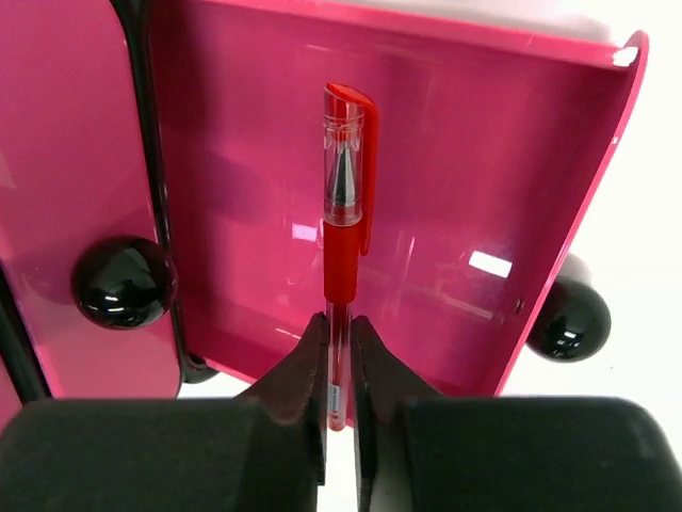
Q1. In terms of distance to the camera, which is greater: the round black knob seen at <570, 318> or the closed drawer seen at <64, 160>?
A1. the round black knob

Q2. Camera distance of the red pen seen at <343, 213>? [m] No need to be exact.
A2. 0.11 m

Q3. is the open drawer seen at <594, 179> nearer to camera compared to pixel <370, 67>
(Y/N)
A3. Y

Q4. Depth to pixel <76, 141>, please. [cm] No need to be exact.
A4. 12 cm

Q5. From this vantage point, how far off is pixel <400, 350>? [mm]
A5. 206 mm

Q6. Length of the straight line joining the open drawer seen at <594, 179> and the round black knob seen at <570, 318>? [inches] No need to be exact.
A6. 2 in

